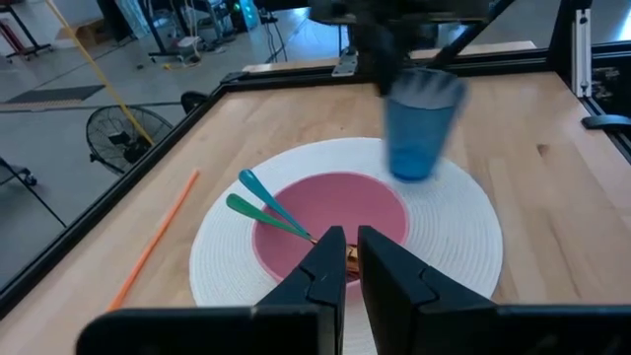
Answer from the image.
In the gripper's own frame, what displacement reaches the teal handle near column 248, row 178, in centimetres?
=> left by 8.4 centimeters; down by 5.7 centimeters; forward by 22.0 centimeters
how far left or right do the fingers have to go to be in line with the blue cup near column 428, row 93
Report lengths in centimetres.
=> right by 10.8 centimeters
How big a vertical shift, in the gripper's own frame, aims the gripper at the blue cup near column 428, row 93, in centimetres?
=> up by 2.7 centimeters
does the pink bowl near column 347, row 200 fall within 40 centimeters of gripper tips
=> yes
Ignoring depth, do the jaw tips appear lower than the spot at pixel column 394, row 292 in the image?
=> no
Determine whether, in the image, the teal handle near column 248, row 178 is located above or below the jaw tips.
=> above
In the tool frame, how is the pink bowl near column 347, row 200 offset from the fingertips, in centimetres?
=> right by 2.2 centimeters; down by 8.7 centimeters; forward by 23.1 centimeters
